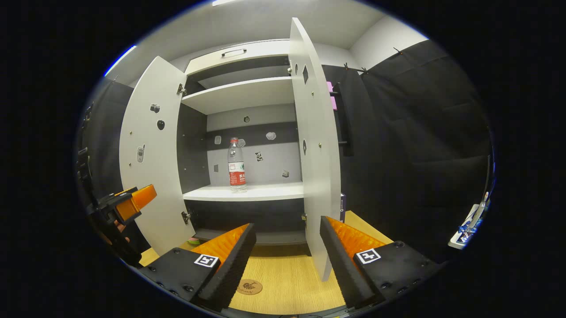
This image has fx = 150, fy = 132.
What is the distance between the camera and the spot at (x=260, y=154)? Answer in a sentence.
That's 0.767 metres.
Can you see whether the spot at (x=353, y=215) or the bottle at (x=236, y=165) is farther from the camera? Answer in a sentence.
The spot at (x=353, y=215) is the more distant one.
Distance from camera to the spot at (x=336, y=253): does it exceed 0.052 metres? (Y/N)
Y.
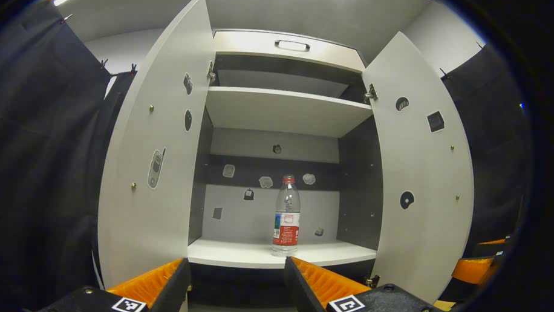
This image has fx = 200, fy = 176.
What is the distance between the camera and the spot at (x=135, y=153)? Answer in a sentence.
That's 0.151 metres.
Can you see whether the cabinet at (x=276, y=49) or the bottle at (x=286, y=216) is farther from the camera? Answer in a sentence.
The cabinet is the more distant one.
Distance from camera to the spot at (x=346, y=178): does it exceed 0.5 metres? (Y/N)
Y.
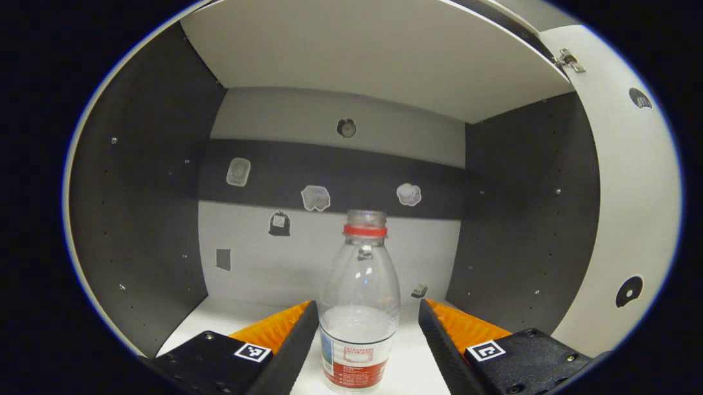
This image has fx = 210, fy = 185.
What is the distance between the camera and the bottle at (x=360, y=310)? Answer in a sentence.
That's 0.115 metres.
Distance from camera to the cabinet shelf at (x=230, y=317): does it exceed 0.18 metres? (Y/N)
Y.
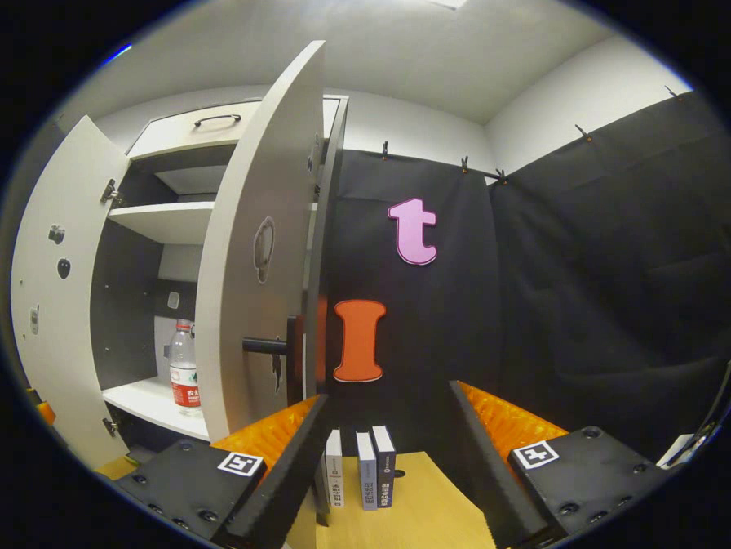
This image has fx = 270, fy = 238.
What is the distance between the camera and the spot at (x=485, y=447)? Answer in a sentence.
That's 0.070 metres.
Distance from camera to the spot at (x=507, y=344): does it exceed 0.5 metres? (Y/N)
Y.
